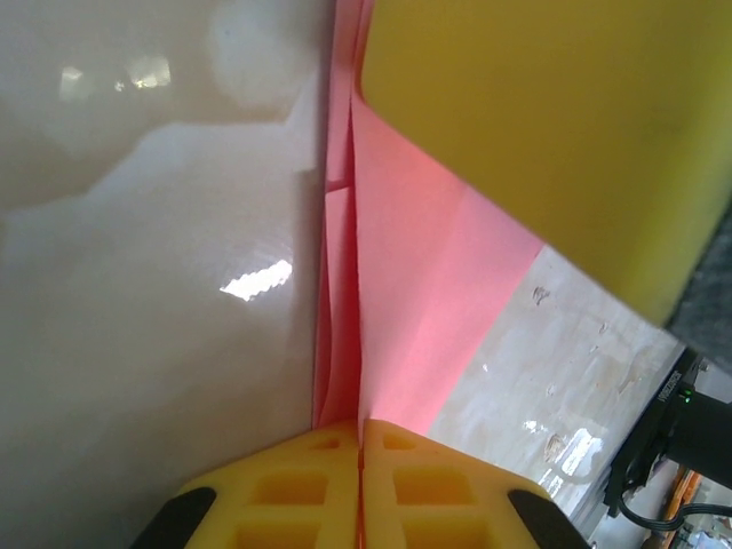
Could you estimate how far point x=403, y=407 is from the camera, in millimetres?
103

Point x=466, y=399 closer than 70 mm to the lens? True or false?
False.

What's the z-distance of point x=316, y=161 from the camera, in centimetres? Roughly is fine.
7

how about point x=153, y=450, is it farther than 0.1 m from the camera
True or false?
False.

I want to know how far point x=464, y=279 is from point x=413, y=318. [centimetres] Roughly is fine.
2

